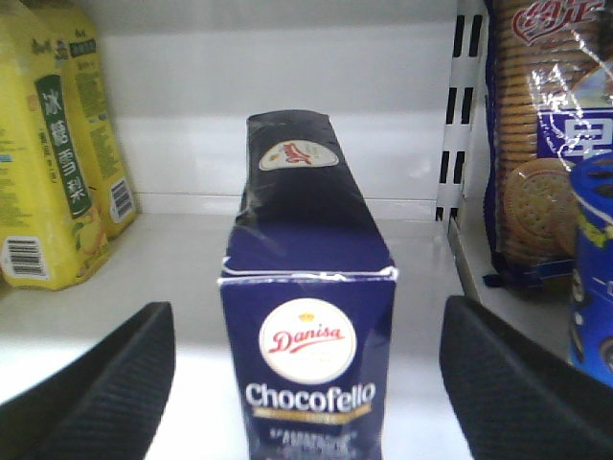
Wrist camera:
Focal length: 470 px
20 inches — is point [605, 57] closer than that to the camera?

yes

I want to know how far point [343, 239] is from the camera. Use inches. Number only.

4.9

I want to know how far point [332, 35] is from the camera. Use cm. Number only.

35.0

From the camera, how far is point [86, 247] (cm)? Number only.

33.3

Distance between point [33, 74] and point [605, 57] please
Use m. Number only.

0.322

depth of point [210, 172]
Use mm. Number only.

412

